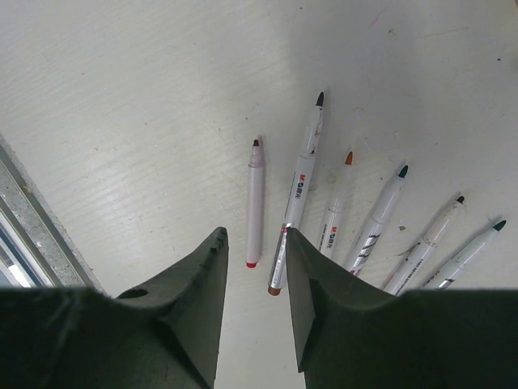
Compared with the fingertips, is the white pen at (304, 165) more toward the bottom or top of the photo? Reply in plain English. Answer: The white pen at (304, 165) is closer to the top edge than the fingertips.
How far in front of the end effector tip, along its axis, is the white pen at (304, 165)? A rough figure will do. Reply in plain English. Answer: Ignoring sideways offset, the white pen at (304, 165) is ahead of the fingertips along the approach axis by 5 centimeters.
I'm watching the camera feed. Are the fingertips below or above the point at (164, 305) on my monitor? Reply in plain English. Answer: In the camera image, the fingertips are above the point at (164, 305).
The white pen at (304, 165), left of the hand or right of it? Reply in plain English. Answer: To center on the white pen at (304, 165), the arm must translate right.
